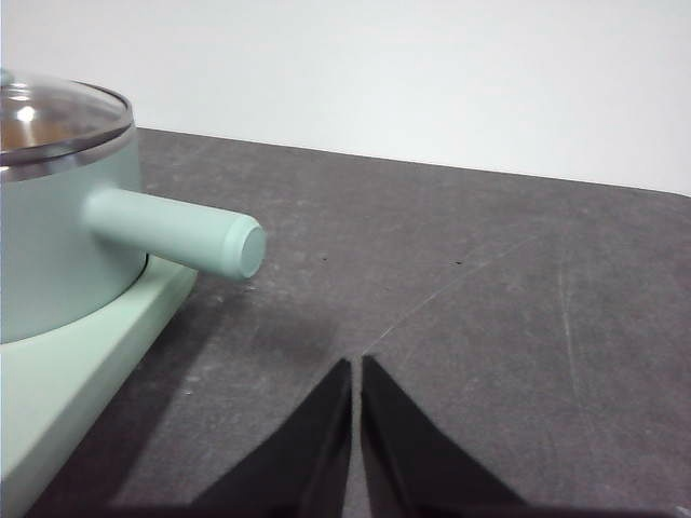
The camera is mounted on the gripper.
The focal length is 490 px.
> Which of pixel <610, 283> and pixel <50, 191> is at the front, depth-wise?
pixel <50, 191>
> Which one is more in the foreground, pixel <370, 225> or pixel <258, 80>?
pixel <370, 225>
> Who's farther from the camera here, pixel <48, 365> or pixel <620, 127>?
pixel <620, 127>
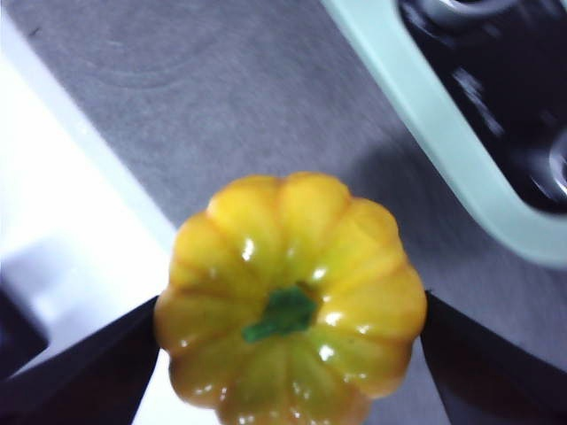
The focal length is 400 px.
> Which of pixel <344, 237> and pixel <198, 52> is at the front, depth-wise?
pixel <344, 237>
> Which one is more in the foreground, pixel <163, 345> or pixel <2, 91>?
pixel <163, 345>
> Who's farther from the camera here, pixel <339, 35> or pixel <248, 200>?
pixel <339, 35>
